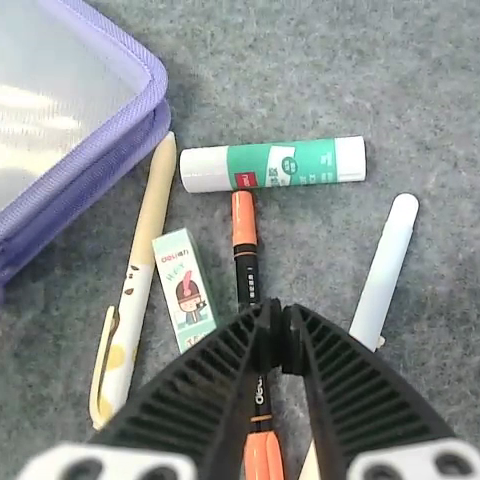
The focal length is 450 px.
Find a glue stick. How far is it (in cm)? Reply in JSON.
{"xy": [328, 160], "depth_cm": 19.6}
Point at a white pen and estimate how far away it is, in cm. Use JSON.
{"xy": [124, 320], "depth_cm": 18.7}
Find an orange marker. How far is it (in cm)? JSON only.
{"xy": [262, 452], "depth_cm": 16.5}
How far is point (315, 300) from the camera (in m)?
0.19
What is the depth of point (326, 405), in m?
0.09
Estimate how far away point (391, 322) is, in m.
0.19
